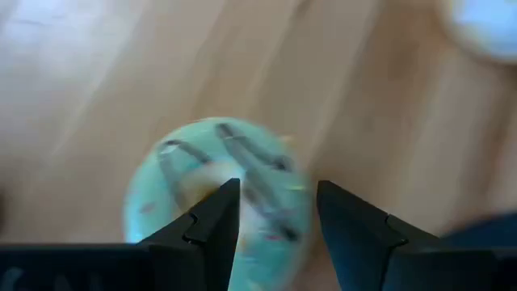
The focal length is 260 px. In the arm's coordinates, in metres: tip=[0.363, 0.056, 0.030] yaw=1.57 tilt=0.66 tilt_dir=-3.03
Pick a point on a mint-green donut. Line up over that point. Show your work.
Mint-green donut: at (220, 149)
Going straight down, the gripper lands at: (284, 194)
Gap right in the image ~ -0.028 m
Gap up in the image ~ 0.020 m
Image right, in the arm's axes = (cos(yaw), sin(yaw)) = (cos(1.57), sin(1.57)) = (0.001, 1.000)
Image up, in the arm's axes = (-sin(yaw), cos(yaw)) = (-1.000, 0.001)
Move = gap right * image right + gap up * image up = -0.028 * (0.001, 1.000) + 0.020 * (-1.000, 0.001) = (-0.020, -0.028) m
Target = tip + move = (0.363, 0.056) + (-0.020, -0.028) = (0.343, 0.028) m
Length of the move = sqrt((-0.020)**2 + (-0.028)**2) = 0.034 m
Lined up before the move (within 0.02 m)? 0.034 >= 0.02, so no
